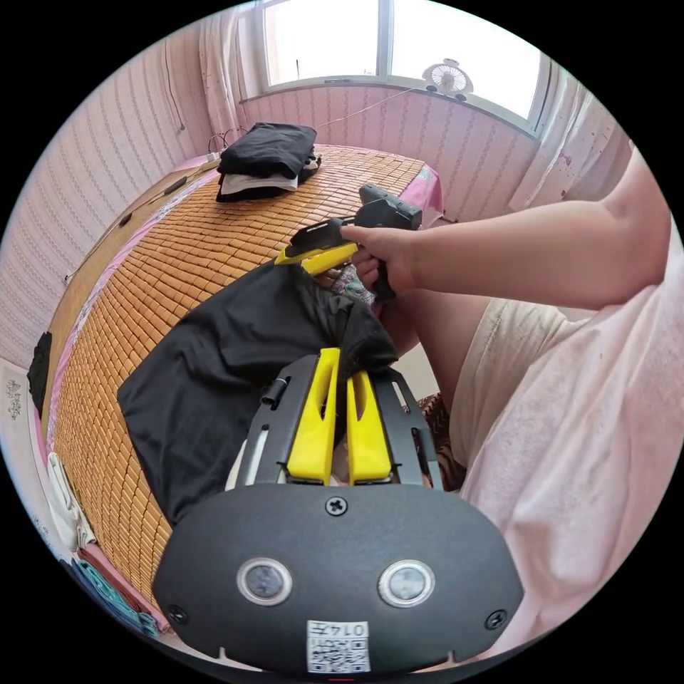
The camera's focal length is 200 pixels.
From the look of it, the point at (192, 202) is 591 millimeters from the camera.
The point at (184, 273) has a depth from the camera of 418 millimeters.
The distance between the camera and the point at (251, 258) comes out to 422 millimeters.
Along the viewing axis, the point at (189, 256) lies beyond the point at (370, 424) by 367 millimeters.
The photo places the point at (263, 246) at a depth of 436 millimeters.
As the crow flies, the point at (263, 246) to the point at (192, 202) is 649 millimeters.
The camera sees the point at (387, 169) at a depth of 624 millimeters.
